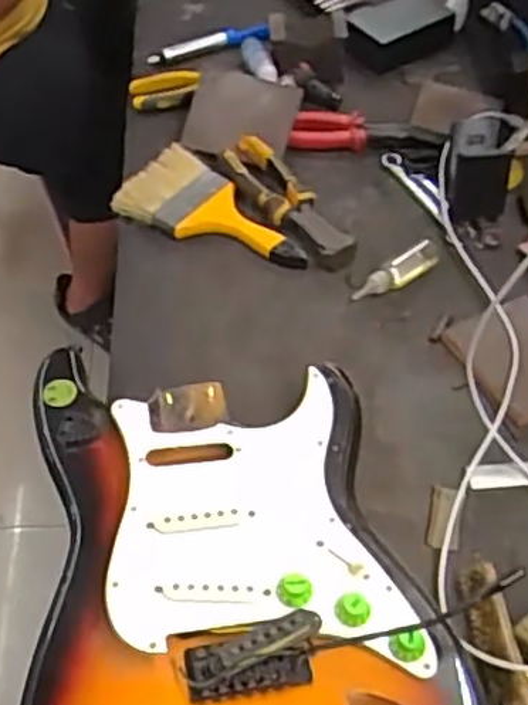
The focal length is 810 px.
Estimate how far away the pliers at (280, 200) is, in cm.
87.0
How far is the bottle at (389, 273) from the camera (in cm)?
81.2
